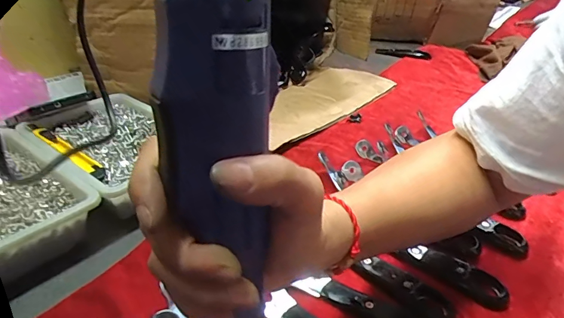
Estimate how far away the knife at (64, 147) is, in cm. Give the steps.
Opposite edges: (34, 127), (107, 177)
Physical size across the line of sight ≈ 10.0 cm
Size in the image = √((107 - 34)² + (177 - 127)²) = 88 px
Focal length ≈ 420 px
Depth = focal length · physical size / size in the image = 420 · 10.0 / 88 = 47.7 cm
